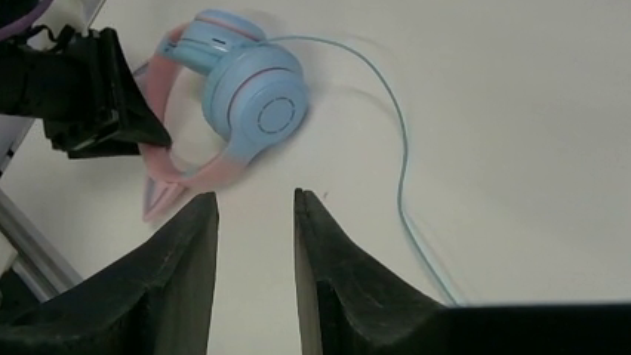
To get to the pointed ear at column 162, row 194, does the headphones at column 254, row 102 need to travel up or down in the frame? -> down
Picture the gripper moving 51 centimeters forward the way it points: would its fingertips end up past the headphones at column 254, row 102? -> yes
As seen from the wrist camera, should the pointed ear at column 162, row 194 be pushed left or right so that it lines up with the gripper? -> right
